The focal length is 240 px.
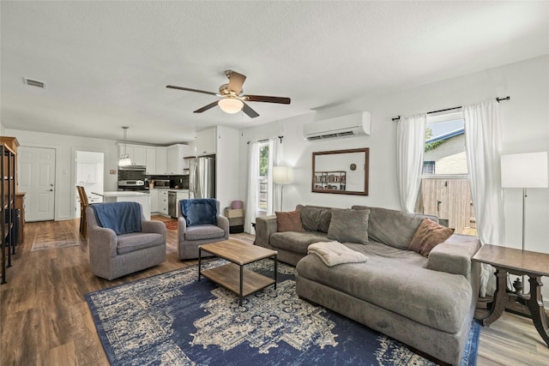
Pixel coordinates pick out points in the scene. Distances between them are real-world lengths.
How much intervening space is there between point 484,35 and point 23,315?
186 inches

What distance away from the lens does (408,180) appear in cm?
320

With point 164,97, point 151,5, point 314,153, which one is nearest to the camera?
point 151,5

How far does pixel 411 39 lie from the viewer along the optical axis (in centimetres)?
213

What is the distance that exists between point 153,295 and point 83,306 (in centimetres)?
61

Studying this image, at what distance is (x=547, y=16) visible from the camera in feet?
6.05

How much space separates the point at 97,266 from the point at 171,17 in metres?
2.90

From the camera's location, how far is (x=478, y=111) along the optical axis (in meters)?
2.72

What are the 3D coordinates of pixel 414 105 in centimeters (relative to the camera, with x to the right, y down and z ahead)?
(187, -103, 322)

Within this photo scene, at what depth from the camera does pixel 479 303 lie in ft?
8.12

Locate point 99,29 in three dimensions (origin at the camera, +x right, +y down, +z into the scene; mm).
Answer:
(-1444, -1270, 2002)

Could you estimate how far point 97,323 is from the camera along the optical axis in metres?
2.08

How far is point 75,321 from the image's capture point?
2.12m

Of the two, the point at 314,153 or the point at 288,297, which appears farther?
the point at 314,153

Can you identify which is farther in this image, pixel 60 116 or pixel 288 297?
pixel 60 116

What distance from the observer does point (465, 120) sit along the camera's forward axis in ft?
9.21

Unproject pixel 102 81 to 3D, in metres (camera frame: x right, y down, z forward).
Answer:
(-2.15, -1.28, 3.03)

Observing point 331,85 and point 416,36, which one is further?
point 331,85

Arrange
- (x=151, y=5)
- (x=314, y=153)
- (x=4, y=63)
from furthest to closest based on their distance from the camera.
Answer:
(x=314, y=153), (x=4, y=63), (x=151, y=5)

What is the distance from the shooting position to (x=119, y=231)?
3.38m

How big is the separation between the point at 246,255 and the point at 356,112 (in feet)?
8.92

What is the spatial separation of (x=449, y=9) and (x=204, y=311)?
3.19 metres

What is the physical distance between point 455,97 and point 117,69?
3.96 m
